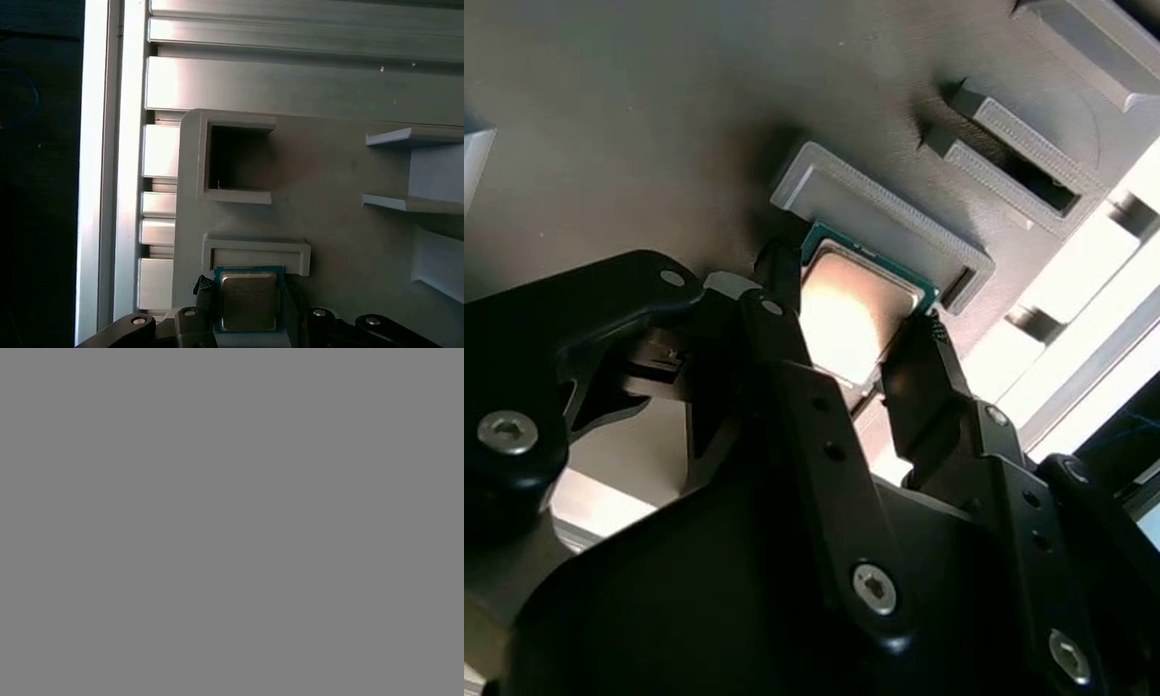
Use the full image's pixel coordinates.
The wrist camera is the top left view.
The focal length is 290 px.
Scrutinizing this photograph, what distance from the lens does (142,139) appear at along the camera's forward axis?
6.70 inches

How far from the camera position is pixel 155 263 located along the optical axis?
0.17 metres

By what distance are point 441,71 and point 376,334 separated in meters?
0.16

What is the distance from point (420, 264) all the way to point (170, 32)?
200mm

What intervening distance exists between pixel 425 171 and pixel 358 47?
83mm

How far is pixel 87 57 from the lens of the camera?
0.546 feet

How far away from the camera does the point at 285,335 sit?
15.8 cm

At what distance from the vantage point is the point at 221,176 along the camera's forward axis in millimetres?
164

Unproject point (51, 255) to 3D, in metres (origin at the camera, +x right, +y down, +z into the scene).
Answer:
(-0.643, 0.274, 1.007)

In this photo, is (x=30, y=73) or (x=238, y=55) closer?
(x=238, y=55)

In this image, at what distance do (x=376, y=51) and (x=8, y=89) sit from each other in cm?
121.6

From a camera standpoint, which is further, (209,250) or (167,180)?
(167,180)

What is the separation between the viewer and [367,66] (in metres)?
0.17

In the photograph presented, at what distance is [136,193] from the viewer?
0.17 meters

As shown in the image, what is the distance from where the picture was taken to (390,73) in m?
0.17

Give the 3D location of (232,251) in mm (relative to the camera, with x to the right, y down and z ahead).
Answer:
(0, 40, 156)

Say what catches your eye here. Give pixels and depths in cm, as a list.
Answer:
- holder (258,254): 15.7 cm
- cpu (250,304): 15.1 cm

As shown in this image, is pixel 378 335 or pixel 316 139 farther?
pixel 316 139
